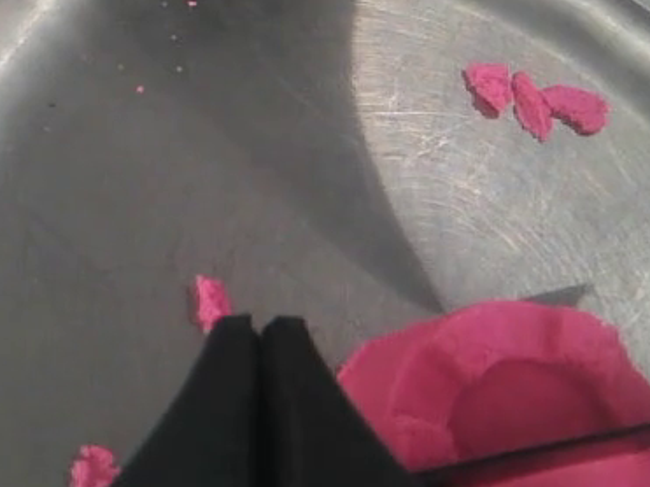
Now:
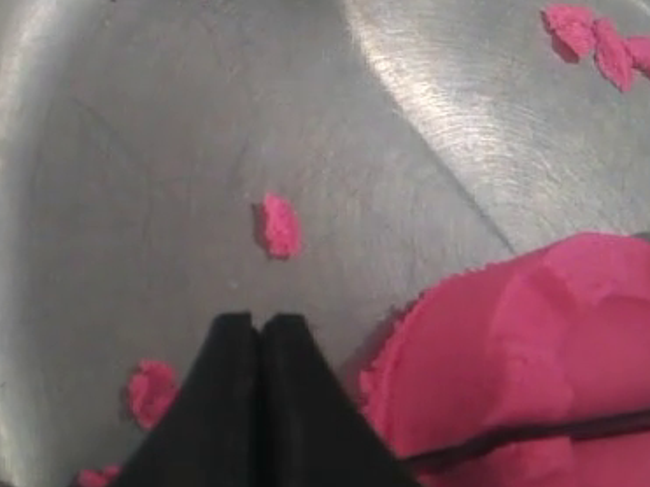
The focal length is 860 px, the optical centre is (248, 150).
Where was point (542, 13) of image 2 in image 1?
[463, 73]
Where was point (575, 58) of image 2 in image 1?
[495, 113]
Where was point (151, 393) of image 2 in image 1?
[93, 476]
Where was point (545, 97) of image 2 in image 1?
[466, 154]
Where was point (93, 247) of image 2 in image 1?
[37, 342]
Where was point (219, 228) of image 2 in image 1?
[156, 311]
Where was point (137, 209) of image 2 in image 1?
[78, 301]
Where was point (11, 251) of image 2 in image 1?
out of view
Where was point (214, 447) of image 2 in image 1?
on the gripper
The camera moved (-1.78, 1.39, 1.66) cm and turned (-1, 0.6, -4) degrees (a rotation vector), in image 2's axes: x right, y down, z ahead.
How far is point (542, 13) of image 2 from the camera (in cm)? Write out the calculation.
In image 1: (463, 73)
Lens distortion: small
Corrected for the turn = (463, 73) rotated by (1, -0.6, 4) degrees = (459, 73)
Disparity in x = 459 - 542 = -83 px
Pixels from centre = 459 - 248 = 211 px
Depth = (focal length * move right - pixels from centre * move ahead) / disparity = (860 * (-1.78) - 211 * 1.66) / (-83) = (-1530.8 - 350.26) / (-83) = -1881.06 / (-83) = 22.7 cm
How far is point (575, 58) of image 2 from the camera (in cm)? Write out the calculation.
In image 1: (495, 113)
Lens distortion: small
Corrected for the turn = (495, 113) rotated by (1, -0.6, 4) degrees = (488, 115)
Disparity in x = 488 - 575 = -87 px
Pixels from centre = 488 - 248 = 240 px
Depth = (focal length * move right - pixels from centre * move ahead) / disparity = (860 * (-1.78) - 240 * 1.66) / (-87) = (-1530.8 - 398.4) / (-87) = -1929.2 / (-87) = 22.2 cm
